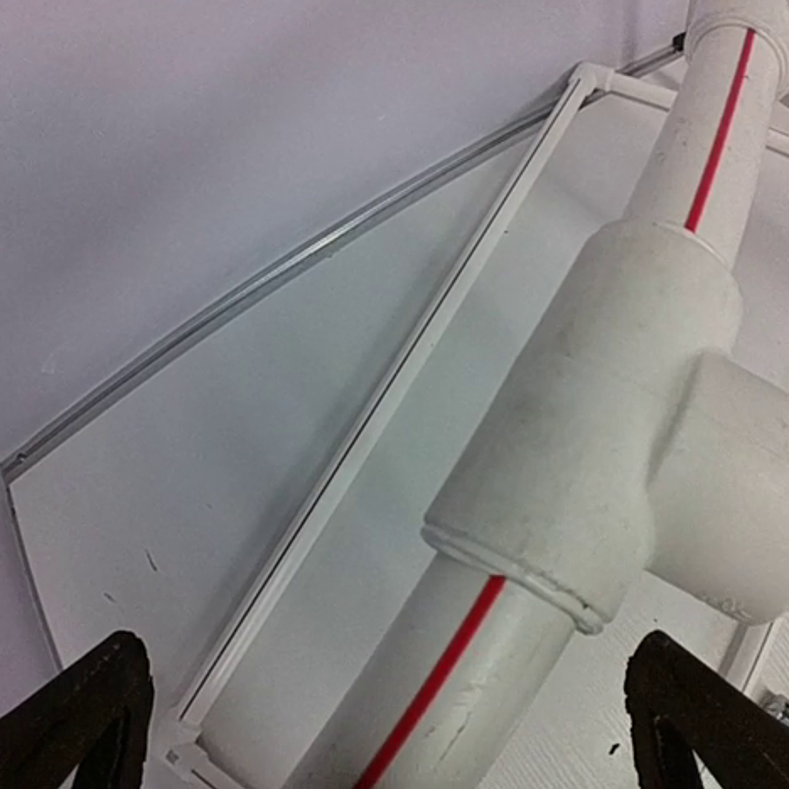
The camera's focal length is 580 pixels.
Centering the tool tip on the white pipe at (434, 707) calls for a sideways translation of 0.005 m right.
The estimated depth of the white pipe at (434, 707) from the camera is 0.069 m.
